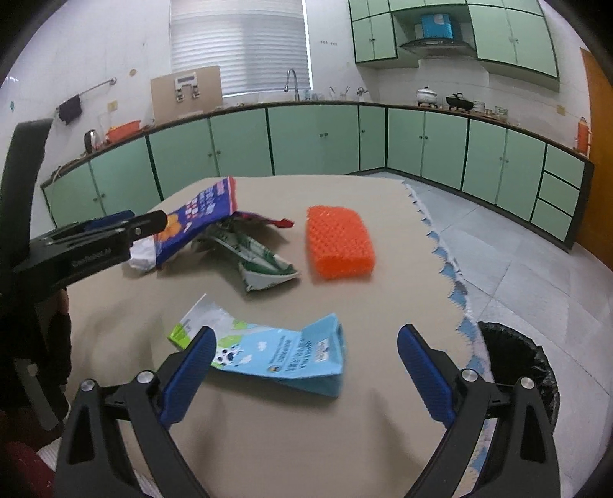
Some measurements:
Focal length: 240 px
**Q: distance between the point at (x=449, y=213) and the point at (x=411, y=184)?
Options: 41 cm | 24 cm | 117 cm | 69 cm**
69 cm

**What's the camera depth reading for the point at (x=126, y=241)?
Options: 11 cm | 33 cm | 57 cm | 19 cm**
11 cm

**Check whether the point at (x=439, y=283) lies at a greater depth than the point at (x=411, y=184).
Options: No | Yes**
No

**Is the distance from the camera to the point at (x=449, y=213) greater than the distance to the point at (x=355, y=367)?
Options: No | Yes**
Yes

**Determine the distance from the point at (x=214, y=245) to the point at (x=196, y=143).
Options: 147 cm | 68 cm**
147 cm

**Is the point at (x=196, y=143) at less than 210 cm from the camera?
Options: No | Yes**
Yes

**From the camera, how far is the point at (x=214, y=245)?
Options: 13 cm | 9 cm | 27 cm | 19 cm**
27 cm

